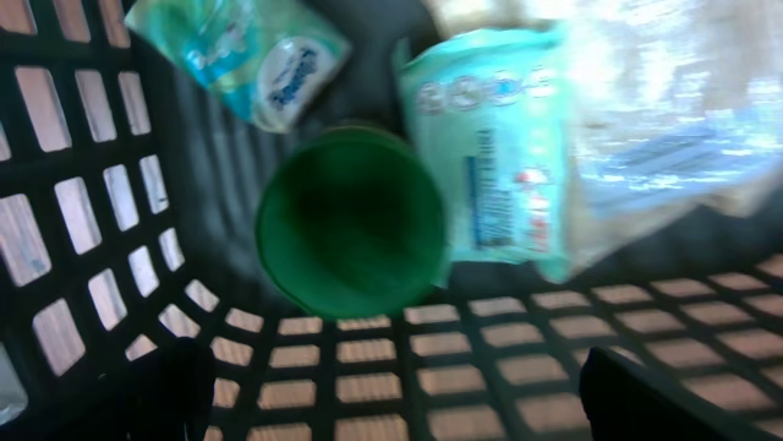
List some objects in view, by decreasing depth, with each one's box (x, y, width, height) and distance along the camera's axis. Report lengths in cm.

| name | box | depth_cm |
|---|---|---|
| teal snack wrapper | [394, 26, 176, 256] | 17.5 |
| black plastic basket | [0, 0, 783, 440] | 17.3 |
| teal snack wrapper | [125, 0, 225, 132] | 16.5 |

